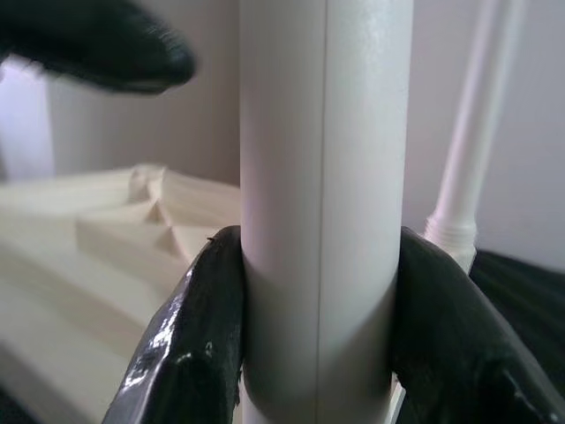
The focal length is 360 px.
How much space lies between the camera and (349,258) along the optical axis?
0.067 m

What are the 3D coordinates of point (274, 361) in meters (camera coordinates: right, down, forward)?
(-0.002, 0.030, 0.071)

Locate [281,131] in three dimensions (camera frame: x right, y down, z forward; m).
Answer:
(-0.001, -0.015, 0.065)

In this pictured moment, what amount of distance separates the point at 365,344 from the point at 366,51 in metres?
0.054

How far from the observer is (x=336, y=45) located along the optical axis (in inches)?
2.43

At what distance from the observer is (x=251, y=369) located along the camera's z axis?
76mm

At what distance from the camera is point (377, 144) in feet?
0.217

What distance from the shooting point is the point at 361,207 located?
6.6cm

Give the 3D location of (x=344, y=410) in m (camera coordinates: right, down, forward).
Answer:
(0.012, 0.040, 0.072)

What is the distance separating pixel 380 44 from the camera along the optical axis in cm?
6.4

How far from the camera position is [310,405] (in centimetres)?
7.2

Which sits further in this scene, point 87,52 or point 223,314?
point 87,52

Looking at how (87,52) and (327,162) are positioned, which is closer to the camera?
(327,162)

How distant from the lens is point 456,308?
0.060m

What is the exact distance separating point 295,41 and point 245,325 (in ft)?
0.185

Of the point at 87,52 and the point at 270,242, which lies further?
the point at 87,52

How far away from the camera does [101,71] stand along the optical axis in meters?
0.115

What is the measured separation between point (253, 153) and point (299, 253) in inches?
0.83
